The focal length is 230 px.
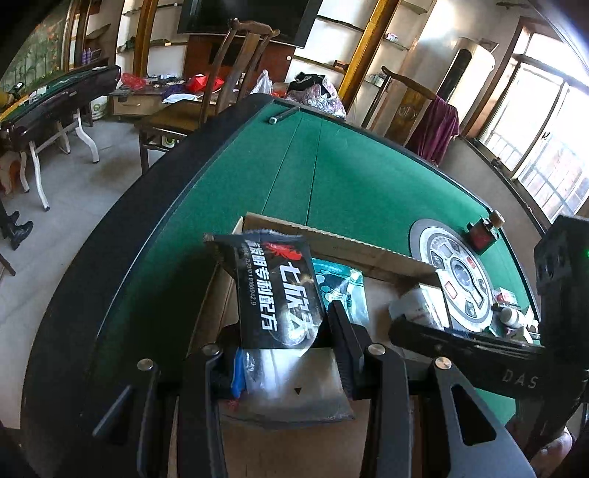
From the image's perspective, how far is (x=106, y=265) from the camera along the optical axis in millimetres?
137

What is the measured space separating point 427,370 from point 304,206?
218 millimetres

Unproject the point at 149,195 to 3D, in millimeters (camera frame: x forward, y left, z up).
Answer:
(194, 148, 53)

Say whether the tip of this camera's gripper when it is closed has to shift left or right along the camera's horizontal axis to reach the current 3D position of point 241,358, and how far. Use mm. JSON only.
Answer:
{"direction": "left", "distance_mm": 20}

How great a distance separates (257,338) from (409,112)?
1339 mm

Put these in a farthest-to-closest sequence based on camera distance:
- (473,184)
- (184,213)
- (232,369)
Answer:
(473,184) > (184,213) > (232,369)

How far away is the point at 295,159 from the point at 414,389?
0.322 m

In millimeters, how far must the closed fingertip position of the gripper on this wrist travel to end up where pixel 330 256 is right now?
78

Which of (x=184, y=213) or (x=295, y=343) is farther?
(x=184, y=213)

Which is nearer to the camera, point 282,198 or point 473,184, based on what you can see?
point 282,198

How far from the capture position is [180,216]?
0.648ft

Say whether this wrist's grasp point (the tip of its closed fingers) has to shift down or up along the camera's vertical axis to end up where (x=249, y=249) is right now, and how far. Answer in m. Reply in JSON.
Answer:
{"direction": "up", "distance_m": 0.034}

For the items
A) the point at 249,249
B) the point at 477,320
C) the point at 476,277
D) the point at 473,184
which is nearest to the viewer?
the point at 249,249

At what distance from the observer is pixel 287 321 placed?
0.323 ft

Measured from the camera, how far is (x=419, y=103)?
35.86 inches

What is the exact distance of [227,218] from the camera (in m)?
0.214

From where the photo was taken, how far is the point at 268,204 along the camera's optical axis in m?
0.243

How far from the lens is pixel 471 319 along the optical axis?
0.228 m

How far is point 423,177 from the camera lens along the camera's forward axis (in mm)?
472

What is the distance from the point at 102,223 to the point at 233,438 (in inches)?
8.34

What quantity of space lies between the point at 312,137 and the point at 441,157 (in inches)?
41.32

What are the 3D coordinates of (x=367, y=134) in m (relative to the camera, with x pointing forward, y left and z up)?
(0.520, -0.195, 0.298)

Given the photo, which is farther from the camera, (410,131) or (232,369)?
(410,131)

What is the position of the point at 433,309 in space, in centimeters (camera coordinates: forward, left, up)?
(15.6, -11.5, -5.1)

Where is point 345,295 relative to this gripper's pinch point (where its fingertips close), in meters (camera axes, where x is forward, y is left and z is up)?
(0.039, -0.040, -0.002)

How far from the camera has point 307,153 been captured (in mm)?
347

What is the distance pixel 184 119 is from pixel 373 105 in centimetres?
98.5
